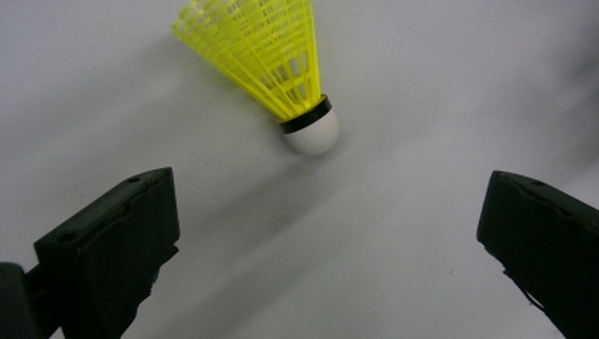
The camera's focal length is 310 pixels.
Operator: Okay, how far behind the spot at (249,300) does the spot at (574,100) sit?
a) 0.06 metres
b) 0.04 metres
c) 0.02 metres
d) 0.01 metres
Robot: b)
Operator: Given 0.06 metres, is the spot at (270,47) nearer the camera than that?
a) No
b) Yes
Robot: a)
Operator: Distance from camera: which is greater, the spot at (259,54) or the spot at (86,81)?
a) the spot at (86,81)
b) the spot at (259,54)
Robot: a)
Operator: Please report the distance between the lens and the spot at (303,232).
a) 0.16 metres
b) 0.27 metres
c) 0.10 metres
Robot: a)
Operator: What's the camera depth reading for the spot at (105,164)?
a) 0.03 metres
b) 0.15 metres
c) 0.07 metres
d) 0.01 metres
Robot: b)
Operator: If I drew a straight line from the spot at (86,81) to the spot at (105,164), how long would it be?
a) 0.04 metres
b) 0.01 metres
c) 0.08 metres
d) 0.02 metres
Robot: a)
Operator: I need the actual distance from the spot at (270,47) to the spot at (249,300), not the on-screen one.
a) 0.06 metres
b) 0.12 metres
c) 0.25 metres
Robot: b)
